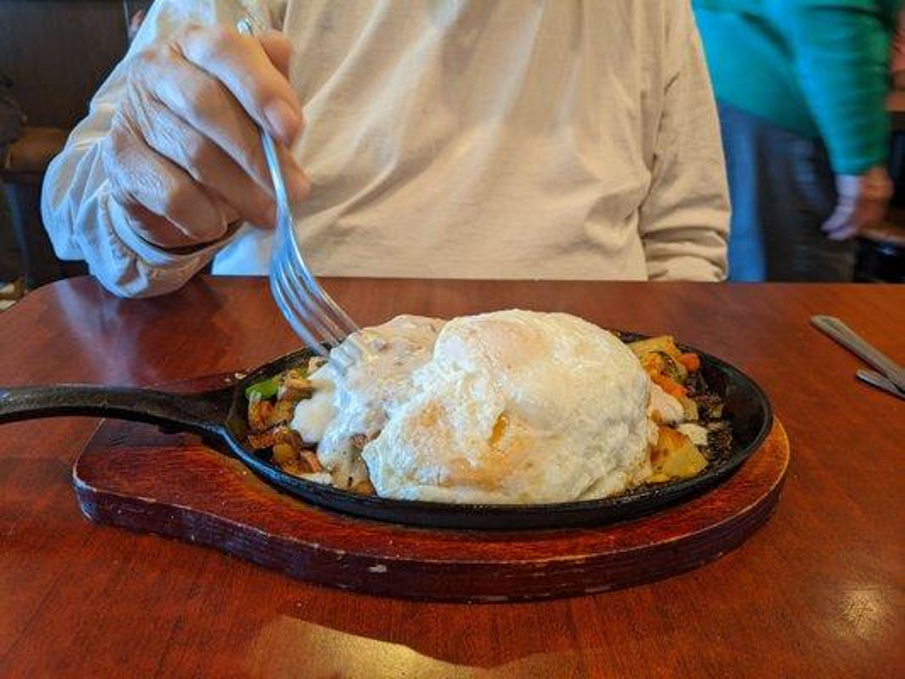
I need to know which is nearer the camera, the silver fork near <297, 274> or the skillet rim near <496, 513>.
the skillet rim
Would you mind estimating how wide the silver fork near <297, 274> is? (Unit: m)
0.022 m
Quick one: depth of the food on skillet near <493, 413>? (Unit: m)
0.550 m
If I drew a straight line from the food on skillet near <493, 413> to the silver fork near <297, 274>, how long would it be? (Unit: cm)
15.4 cm
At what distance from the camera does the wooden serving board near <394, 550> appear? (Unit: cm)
51.9 cm
